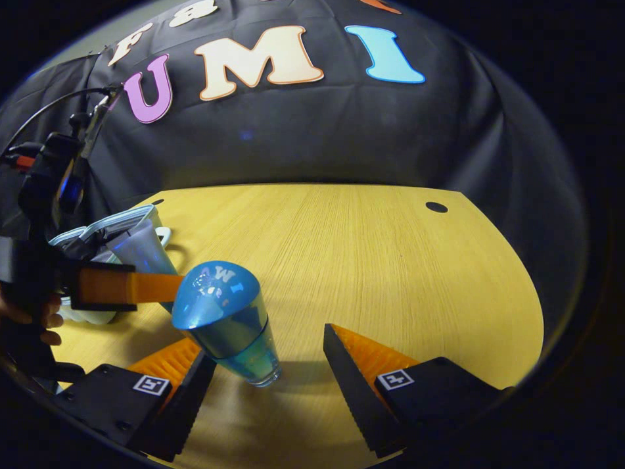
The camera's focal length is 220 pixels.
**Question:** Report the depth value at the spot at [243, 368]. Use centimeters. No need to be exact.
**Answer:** 10 cm

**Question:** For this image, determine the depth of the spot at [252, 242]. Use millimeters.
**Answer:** 376 mm

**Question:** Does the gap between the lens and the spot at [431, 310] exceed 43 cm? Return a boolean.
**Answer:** False

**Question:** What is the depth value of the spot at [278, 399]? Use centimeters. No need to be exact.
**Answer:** 14 cm

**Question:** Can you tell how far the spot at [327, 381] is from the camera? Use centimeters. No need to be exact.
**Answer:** 16 cm

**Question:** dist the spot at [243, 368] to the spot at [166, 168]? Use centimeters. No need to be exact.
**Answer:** 84 cm

